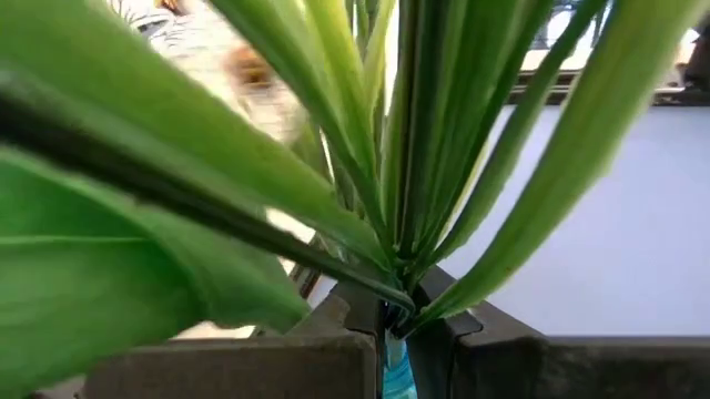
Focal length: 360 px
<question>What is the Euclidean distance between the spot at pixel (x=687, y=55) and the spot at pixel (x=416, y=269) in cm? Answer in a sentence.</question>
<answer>Between the spot at pixel (x=687, y=55) and the spot at pixel (x=416, y=269), the distance is 56.6 centimeters.</answer>
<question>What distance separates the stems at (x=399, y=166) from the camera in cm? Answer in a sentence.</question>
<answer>The camera depth at the stems at (x=399, y=166) is 8.4 centimeters.</answer>
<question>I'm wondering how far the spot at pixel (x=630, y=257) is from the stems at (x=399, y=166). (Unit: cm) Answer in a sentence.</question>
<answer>The Euclidean distance from the stems at (x=399, y=166) to the spot at pixel (x=630, y=257) measures 31.0 centimeters.</answer>
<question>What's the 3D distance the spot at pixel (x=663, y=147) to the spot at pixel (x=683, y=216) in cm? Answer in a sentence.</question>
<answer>Taking depth into account, the spot at pixel (x=663, y=147) and the spot at pixel (x=683, y=216) are 10.4 centimeters apart.</answer>
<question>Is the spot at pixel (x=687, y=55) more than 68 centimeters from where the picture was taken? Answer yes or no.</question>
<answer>no</answer>
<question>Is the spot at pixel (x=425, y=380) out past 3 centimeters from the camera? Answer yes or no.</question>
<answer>yes</answer>
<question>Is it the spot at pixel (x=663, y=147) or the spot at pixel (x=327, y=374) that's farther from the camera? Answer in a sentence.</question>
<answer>Comparing how far the spot at pixel (x=663, y=147) and the spot at pixel (x=327, y=374) are from the camera, the farther is the spot at pixel (x=663, y=147).</answer>
